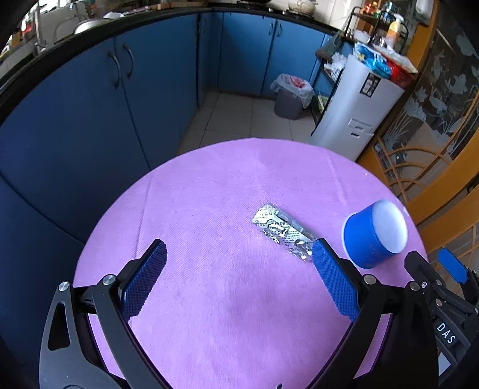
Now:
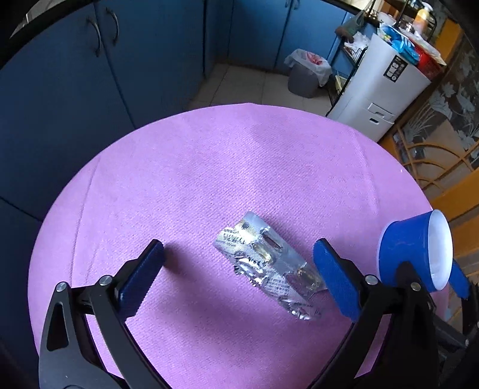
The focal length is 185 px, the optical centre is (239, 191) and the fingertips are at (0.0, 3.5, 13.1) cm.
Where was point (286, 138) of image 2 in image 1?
[280, 161]
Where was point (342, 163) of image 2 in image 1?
[319, 174]
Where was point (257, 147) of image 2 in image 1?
[262, 166]
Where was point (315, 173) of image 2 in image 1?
[299, 181]
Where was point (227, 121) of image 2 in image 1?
[242, 151]
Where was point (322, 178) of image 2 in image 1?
[304, 183]
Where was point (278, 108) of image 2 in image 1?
[274, 140]
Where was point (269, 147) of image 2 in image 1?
[270, 166]
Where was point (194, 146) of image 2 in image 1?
[224, 167]
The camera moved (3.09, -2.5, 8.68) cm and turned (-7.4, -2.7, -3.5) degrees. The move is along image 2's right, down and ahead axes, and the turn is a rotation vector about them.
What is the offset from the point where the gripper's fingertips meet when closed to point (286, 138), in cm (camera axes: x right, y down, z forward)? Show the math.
In image 1: (280, 161)
Lens distortion: small
Without the rotation = (280, 161) rotated by (7.4, 2.7, 3.5) degrees = (293, 138)
Shift in x = 293 - 286 = 7 px, too small to triangulate
Depth ≈ 15.6 cm
Right of the camera ≈ 4.2 cm
Down from the camera ≈ -4.8 cm
Offset = (right, down, depth) - fingertips = (4.2, -4.8, 15.6) - (0.0, 3.5, 13.1) = (4.2, -8.3, 2.5) cm
Would closing now pinch that exact spot? no
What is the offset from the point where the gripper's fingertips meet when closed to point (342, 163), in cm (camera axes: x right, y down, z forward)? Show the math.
In image 1: (319, 174)
Lens distortion: too large to triangulate
Depth ≈ 15.3 cm
Right of the camera ≈ 9.8 cm
Down from the camera ≈ -2.7 cm
Offset = (right, down, depth) - fingertips = (9.8, -2.7, 15.3) - (0.0, 3.5, 13.1) = (9.8, -6.2, 2.2) cm
Would closing now pinch that exact spot? no
